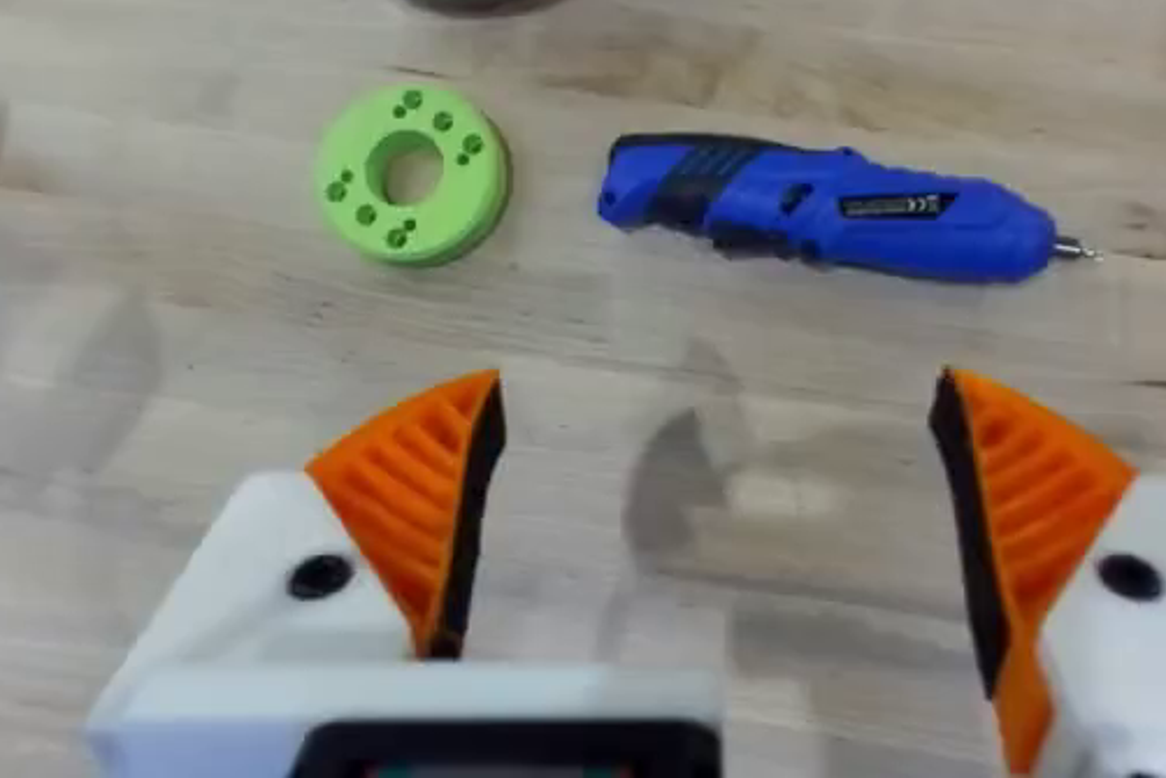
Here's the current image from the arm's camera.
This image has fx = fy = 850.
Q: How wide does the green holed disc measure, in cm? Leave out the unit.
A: 9.2
